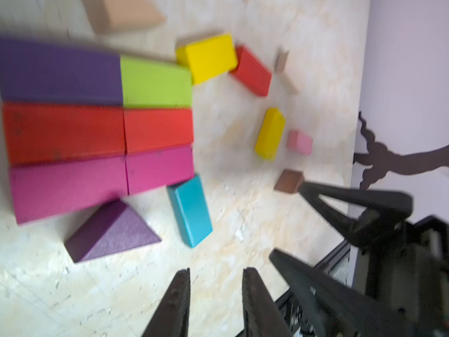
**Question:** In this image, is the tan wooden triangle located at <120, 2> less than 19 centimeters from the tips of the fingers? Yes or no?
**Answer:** Yes.

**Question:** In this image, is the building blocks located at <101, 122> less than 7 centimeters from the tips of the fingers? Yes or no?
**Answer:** No.

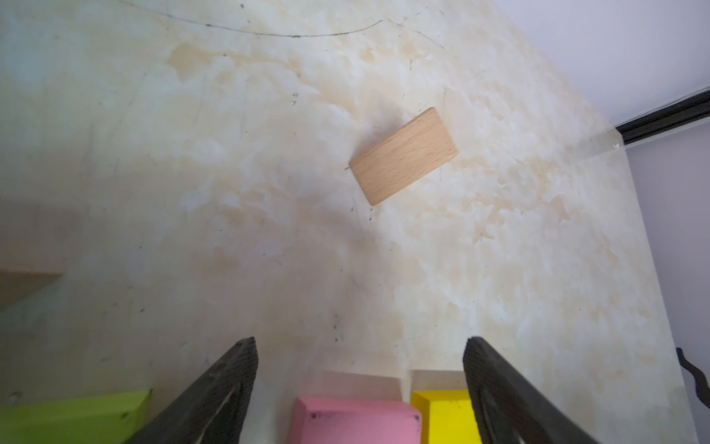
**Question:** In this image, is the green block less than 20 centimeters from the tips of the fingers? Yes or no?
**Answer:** Yes.

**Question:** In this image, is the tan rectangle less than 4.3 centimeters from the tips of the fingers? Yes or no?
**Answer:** No.

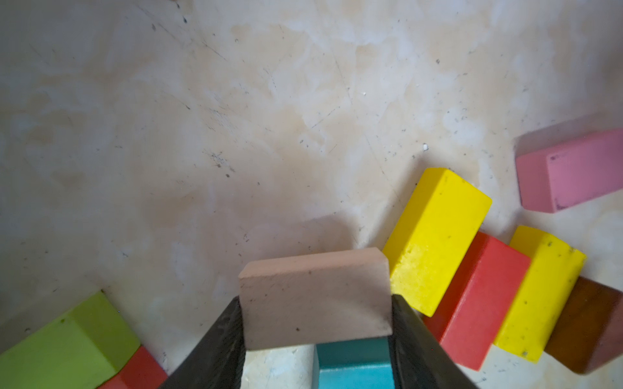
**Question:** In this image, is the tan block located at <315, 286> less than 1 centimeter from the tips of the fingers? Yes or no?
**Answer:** No.

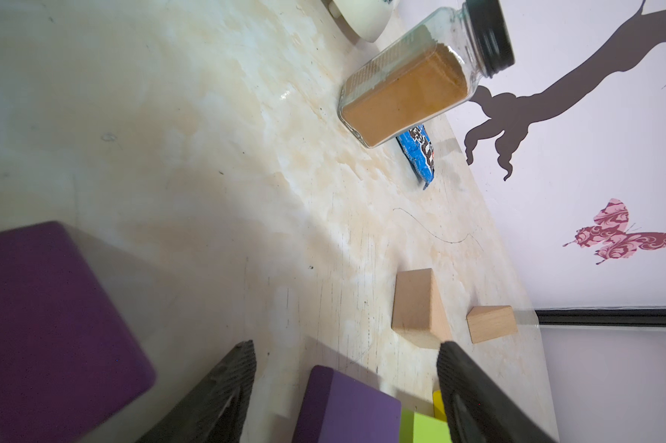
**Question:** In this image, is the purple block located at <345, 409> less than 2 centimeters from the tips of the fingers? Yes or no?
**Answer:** No.

